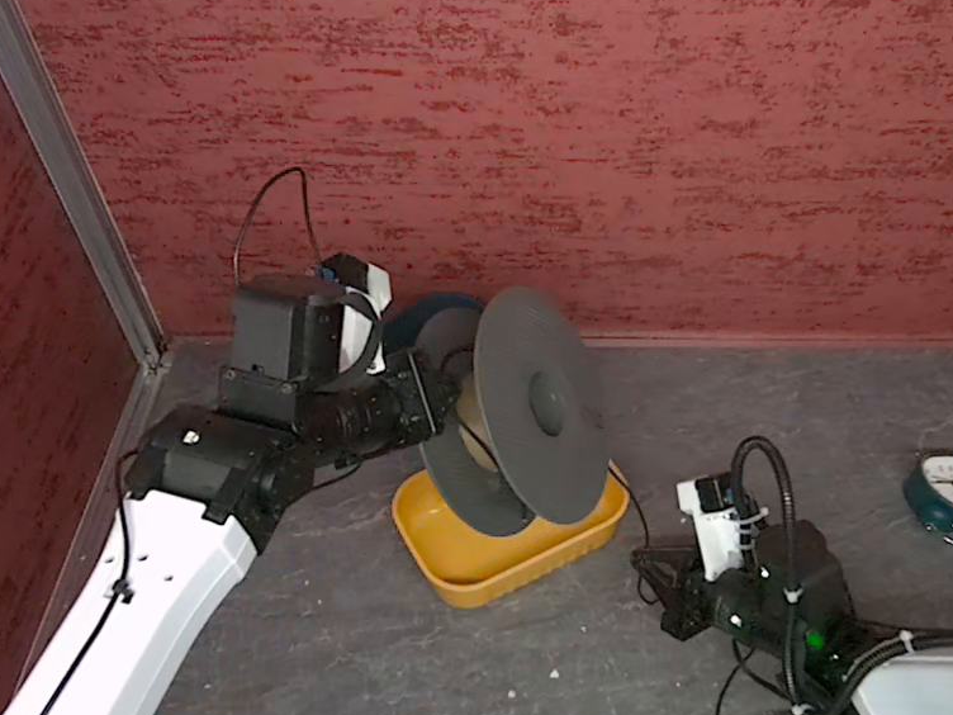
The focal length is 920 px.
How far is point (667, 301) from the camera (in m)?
1.218
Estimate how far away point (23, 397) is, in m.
0.986
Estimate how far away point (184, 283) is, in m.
1.205
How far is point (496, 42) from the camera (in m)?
0.937
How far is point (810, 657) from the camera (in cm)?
74.3
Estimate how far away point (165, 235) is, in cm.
113.9
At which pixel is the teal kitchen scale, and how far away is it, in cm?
(949, 492), 104.4 cm
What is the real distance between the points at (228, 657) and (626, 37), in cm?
75.5
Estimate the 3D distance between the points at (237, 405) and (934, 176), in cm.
85.8
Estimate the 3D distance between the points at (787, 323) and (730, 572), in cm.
52.4
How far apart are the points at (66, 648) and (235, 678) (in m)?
0.522
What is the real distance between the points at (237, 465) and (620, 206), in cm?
70.2
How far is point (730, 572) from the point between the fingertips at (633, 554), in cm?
11.4
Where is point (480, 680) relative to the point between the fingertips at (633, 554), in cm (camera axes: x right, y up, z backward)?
-15.3, -13.3, -3.2
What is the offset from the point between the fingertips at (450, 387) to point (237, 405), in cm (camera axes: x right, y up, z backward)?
-10.8, -2.0, 19.7
